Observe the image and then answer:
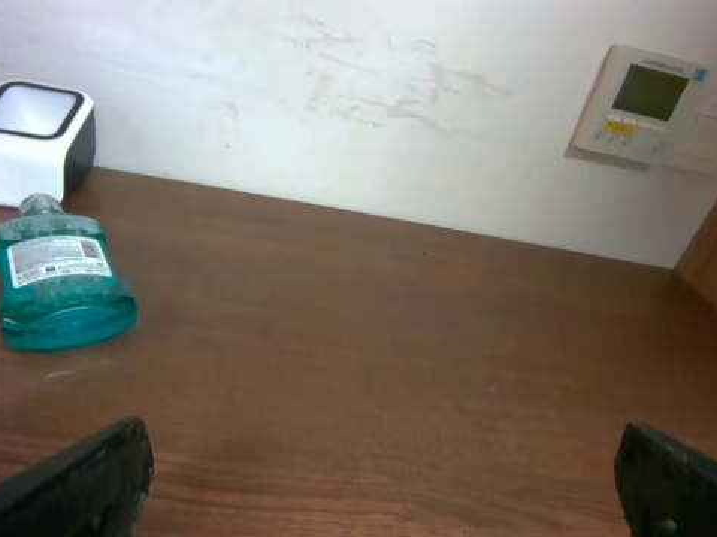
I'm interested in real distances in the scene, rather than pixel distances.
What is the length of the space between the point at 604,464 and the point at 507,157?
15.70 inches

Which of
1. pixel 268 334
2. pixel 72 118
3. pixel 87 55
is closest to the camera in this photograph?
pixel 268 334

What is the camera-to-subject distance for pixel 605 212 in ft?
2.173

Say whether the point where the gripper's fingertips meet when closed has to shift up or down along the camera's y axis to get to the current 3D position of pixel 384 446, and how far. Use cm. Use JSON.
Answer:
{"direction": "down", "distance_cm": 8.1}

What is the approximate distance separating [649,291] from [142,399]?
23.91 inches

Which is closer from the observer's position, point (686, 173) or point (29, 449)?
point (29, 449)

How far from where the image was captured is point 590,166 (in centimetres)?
62.7

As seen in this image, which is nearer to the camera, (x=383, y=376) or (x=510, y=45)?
(x=383, y=376)

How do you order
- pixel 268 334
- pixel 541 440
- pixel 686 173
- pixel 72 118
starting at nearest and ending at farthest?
pixel 541 440, pixel 268 334, pixel 72 118, pixel 686 173

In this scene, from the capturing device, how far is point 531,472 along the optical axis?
31.7cm

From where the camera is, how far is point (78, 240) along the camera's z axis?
0.379 m

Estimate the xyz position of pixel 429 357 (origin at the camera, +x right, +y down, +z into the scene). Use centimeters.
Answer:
(5.9, 7.4, 40.2)

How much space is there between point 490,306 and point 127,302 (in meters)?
0.334

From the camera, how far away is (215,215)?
21.45 inches

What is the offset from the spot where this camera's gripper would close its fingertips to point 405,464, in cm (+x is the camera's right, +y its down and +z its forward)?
(2.5, 8.9, 20.9)

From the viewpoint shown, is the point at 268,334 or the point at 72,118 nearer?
the point at 268,334

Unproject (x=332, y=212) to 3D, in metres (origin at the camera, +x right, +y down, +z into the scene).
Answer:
(-0.032, -0.071, 0.622)

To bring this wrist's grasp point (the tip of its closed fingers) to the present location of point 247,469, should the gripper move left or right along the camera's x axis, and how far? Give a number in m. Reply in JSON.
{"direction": "left", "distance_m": 0.068}

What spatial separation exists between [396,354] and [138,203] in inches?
13.01

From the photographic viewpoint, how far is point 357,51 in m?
0.546

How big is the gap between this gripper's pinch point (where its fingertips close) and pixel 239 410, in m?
0.241

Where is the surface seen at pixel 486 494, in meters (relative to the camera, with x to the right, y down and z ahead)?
(0.079, 0.140, 0.295)

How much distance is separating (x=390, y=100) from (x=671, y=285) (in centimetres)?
46.4

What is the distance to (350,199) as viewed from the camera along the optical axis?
2.082 ft

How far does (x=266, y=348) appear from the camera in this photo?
1.218ft

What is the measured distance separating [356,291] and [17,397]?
0.886 feet

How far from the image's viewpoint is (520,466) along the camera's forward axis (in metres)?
0.320
